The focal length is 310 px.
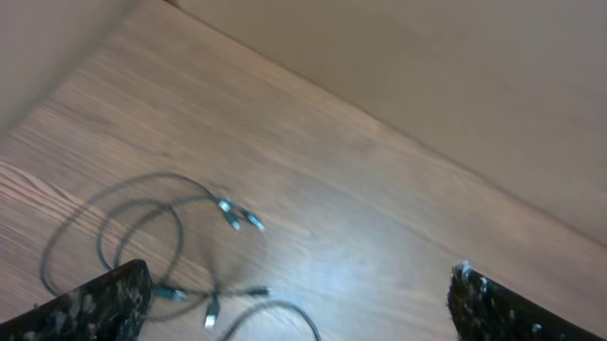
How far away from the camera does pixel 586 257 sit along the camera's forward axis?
1.963 feet

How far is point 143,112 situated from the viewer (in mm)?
508

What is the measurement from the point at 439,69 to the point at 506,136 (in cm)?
16.6

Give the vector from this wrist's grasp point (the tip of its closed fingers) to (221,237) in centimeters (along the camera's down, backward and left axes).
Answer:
(6.8, -37.6, 12.6)

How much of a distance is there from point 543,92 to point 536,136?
0.300 ft

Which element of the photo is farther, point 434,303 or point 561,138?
point 434,303

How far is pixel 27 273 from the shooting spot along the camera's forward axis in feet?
1.333

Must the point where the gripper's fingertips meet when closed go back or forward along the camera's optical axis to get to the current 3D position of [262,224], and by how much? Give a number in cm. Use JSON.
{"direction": "forward", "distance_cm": 39.5}

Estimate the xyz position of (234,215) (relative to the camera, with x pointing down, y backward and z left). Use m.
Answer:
(0.070, -0.485, 0.110)

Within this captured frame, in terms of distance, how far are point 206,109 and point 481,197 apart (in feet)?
1.766

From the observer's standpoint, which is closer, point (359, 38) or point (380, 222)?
point (359, 38)

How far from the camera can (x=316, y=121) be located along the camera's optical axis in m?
0.569

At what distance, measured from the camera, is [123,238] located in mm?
443

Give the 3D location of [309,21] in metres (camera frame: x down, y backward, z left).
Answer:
(-0.235, -0.481, -0.008)

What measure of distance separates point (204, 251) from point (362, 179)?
0.949 feet

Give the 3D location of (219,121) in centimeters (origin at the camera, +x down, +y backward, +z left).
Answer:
(-8.5, -53.0, 14.6)

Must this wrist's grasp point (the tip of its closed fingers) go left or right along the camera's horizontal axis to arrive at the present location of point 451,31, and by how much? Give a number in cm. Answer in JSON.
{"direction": "right", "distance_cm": 19.0}

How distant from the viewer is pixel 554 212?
1.960 feet

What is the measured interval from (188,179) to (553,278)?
0.679m

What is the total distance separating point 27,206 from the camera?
430mm

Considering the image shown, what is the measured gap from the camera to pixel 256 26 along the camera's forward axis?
54.1 cm

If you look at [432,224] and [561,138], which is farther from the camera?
[432,224]

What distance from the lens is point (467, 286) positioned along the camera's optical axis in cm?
8.7

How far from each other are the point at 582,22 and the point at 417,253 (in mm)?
376

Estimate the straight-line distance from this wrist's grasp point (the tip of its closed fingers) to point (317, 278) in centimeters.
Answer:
40.9
